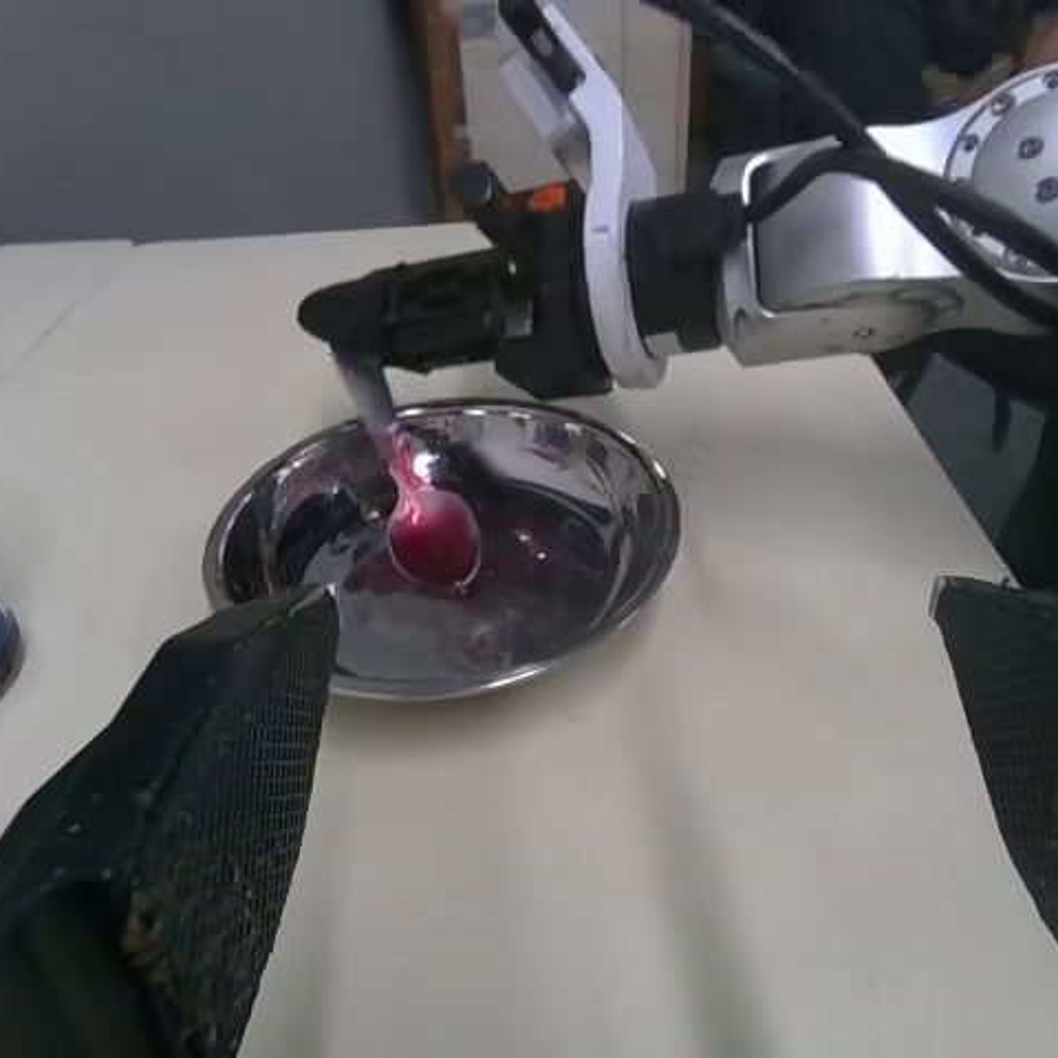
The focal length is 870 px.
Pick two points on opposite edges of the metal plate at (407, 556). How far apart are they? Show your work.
True span ≈ 13.5 cm
Endpoints: (207, 594), (677, 506)
Span in pixels = √((677 - 207)² + (594 - 506)²) = 478 px
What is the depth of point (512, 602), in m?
0.256
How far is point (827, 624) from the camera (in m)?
0.251
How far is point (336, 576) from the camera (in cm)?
26.8
